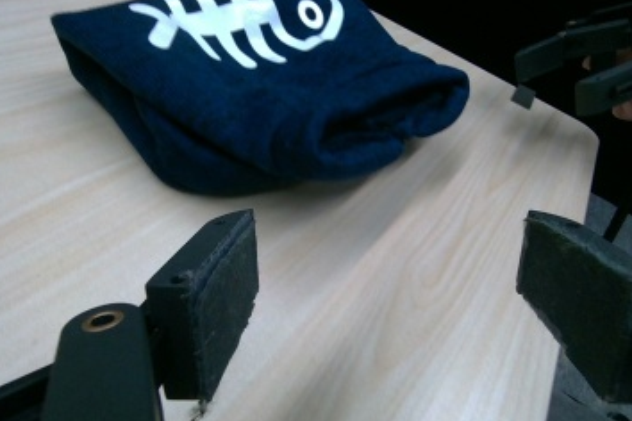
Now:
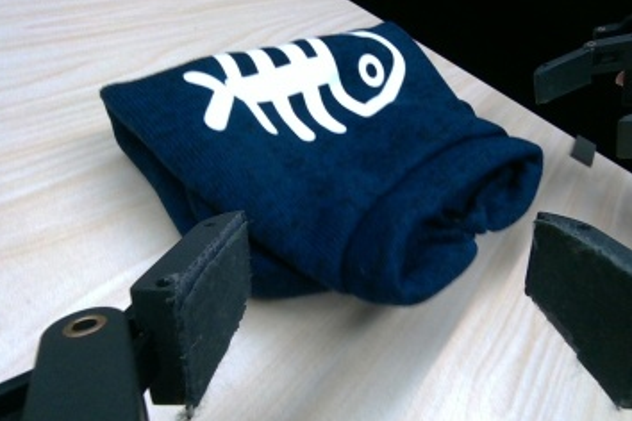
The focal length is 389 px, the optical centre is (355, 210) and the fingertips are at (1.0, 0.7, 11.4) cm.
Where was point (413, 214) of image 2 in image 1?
[334, 105]
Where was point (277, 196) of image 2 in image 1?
[216, 97]
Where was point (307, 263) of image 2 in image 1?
[242, 147]
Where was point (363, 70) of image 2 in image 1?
[302, 13]
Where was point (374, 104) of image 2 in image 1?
[312, 40]
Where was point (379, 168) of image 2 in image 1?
[313, 85]
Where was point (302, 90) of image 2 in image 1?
[244, 27]
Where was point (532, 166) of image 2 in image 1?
[459, 90]
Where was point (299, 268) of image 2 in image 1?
[235, 153]
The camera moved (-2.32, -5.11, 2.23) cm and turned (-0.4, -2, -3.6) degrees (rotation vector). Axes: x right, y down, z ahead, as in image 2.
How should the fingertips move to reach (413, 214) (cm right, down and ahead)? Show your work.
Match in image 1: (334, 105)
Lens distortion: small
Without the rotation = (334, 105) rotated by (0.4, 2, 3.6) degrees = (354, 101)
Parallax in y = 101 - 214 = -113 px
Pixels from centre = 101 - 210 = -109 px
Depth = (focal length · move down - pixels from centre · move ahead) / parallax = (389 · (-5.11) - (-109) · 2.23) / (-113) = (-1987.79 - (-243.07)) / (-113) = -1744.72 / (-113) = 15.4 cm
Right of the camera = (x - centre x) · depth / focal length = (413 - 355) · 15.4 / 389 = 2.3 cm
Down from the camera = (y - centre y) · depth / focal length = (214 - 210) · 15.4 / 389 = 0.2 cm
Offset = (right, down, depth) - fingertips = (2.3, 0.2, 15.4) - (1.0, 0.7, 11.4) = (1.3, -0.5, 4.0) cm
If I closed now, would that point be between the fingertips? no
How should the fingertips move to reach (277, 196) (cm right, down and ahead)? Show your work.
Match in image 1: (216, 97)
Lens distortion: small
Without the rotation = (216, 97) rotated by (0.4, 2, 3.6) degrees = (238, 87)
Parallax in y = 87 - 196 = -109 px
Pixels from centre = 87 - 210 = -123 px
Depth = (focal length · move down - pixels from centre · move ahead) / parallax = (389 · (-5.11) - (-123) · 2.23) / (-109) = (-1987.79 - (-274.29)) / (-109) = -1713.5 / (-109) = 15.7 cm
Right of the camera = (x - centre x) · depth / focal length = (277 - 355) · 15.7 / 389 = -3.1 cm
Down from the camera = (y - centre y) · depth / focal length = (196 - 210) · 15.7 / 389 = -0.6 cm
Offset = (right, down, depth) - fingertips = (-3.1, -0.6, 15.7) - (1.0, 0.7, 11.4) = (-4.1, -1.3, 4.3) cm
If I closed now, would that point be between the fingertips? no
